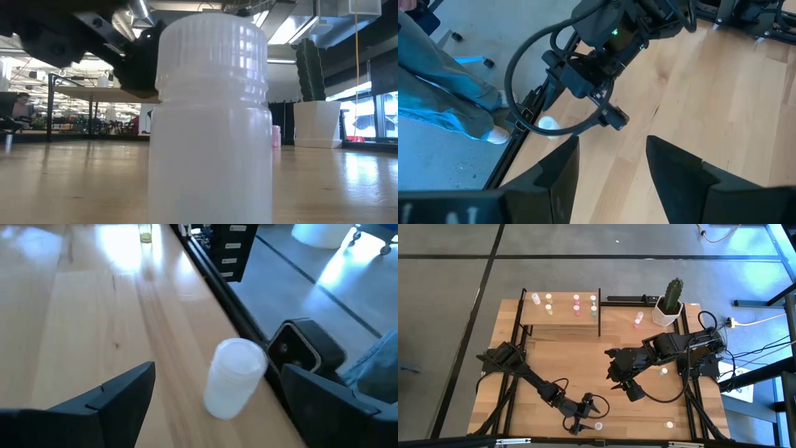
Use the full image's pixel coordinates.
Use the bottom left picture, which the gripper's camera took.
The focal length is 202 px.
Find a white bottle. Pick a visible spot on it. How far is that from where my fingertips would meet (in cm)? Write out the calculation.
Where the fingertips would meet: pixel (219, 373), depth ≈ 11.0 cm
White bottle: pixel (233, 376), depth ≈ 11.9 cm
Ahead = object depth - fingertip depth = 11.9 - 11.0 = 0.9 cm
Right of the fingertips ≈ 0.9 cm
Down from the fingertips ≈ 0.4 cm
Total distance = sqrt(ahead^2 + right^2 + down^2) = sqrt(0.9^2 + 0.9^2 + 0.4^2) = 1.3 cm
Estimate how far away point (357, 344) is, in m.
1.504
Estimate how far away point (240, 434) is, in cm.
15.2
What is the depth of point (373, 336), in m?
1.589
